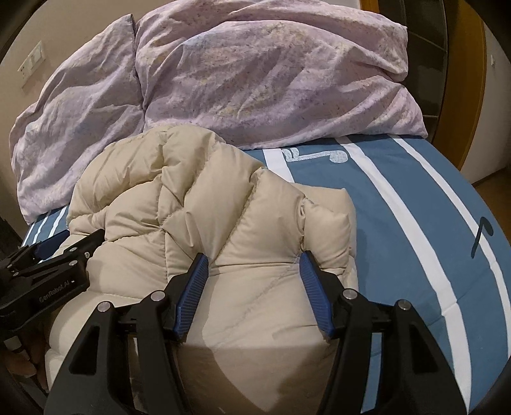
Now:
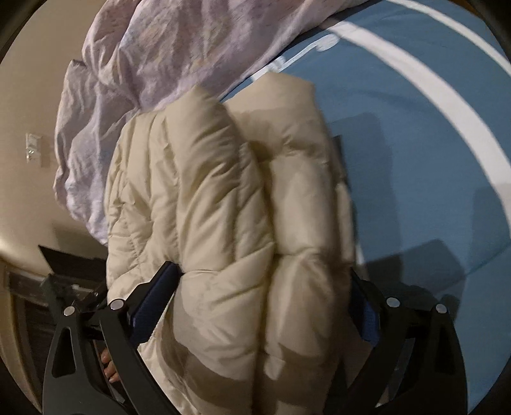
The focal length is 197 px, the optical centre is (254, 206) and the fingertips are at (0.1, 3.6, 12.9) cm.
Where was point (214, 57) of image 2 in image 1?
[246, 116]
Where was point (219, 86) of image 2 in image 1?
[229, 140]
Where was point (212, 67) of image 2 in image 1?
[238, 123]
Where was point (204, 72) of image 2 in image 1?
[228, 122]
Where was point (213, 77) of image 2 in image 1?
[232, 131]
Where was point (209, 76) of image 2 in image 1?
[230, 128]
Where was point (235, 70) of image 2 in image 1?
[251, 137]
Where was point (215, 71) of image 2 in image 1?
[238, 127]
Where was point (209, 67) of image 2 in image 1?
[236, 121]
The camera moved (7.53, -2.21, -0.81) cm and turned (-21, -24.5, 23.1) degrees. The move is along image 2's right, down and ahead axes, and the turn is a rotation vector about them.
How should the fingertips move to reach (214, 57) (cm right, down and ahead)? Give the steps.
Same point in image 1: (246, 116)
Lens distortion: too large to triangulate
Estimated depth ≈ 21.5 cm
Right of the camera ≈ -5.7 cm
Down from the camera ≈ -21.1 cm
From the fingertips = (right, down, depth) − fingertips = (-5.7, -21.1, 21.5) − (0.1, 3.6, 12.9) = (-5.8, -24.7, 8.6) cm
Would the fingertips close on that exact spot? no
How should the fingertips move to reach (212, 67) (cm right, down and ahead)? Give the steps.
Same point in image 1: (238, 123)
Lens distortion: too large to triangulate
Estimated depth ≈ 22.9 cm
Right of the camera ≈ -6.2 cm
Down from the camera ≈ -20.3 cm
From the fingertips = (right, down, depth) − fingertips = (-6.2, -20.3, 22.9) − (0.1, 3.6, 12.9) = (-6.3, -23.9, 10.0) cm
Would the fingertips close on that exact spot? no
